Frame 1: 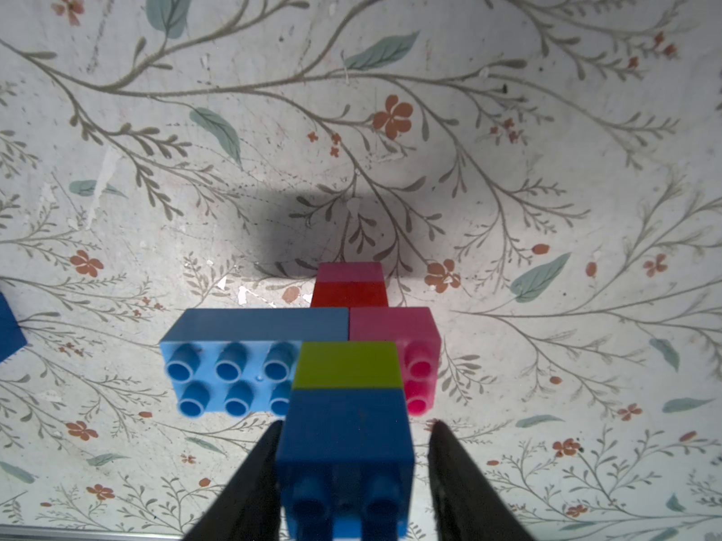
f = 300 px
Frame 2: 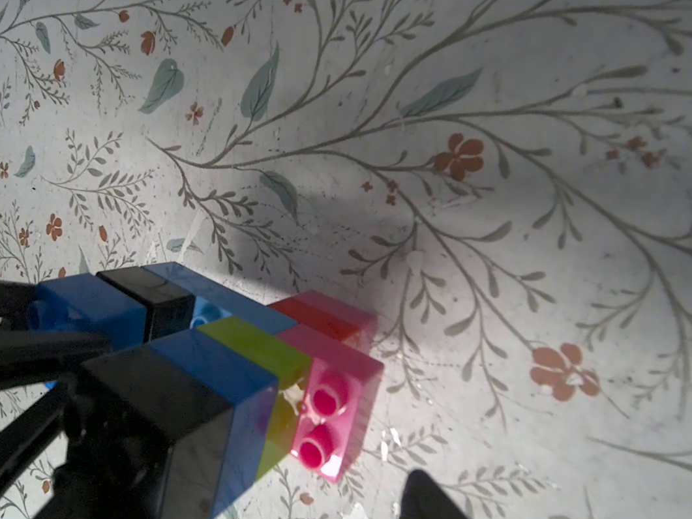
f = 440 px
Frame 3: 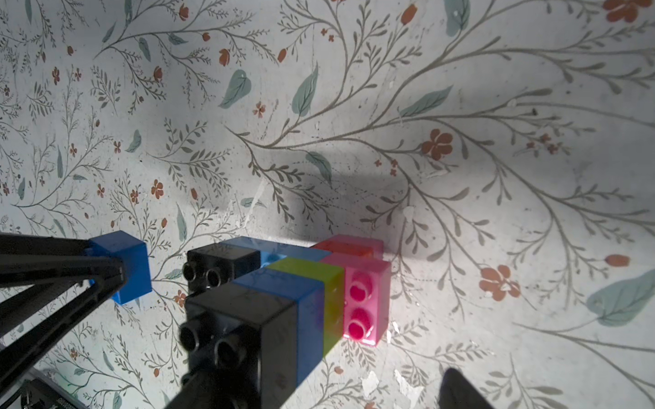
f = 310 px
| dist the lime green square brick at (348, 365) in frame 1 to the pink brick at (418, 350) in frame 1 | 2.6 centimetres |
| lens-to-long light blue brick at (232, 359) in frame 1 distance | 10.0 centimetres |
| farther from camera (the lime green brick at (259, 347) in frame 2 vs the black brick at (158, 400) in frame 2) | The lime green brick |
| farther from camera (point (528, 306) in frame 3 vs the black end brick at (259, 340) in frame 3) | Point (528, 306) in frame 3 |
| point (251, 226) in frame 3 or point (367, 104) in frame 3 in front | Point (367, 104) in frame 3 |
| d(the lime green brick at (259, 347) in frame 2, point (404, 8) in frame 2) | 13.1 centimetres |
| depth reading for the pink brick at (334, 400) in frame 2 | 12.6 centimetres |
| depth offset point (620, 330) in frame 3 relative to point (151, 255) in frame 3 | -15.7 centimetres |
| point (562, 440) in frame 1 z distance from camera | 21.3 centimetres |
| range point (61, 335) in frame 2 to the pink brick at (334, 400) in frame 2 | 7.5 centimetres |
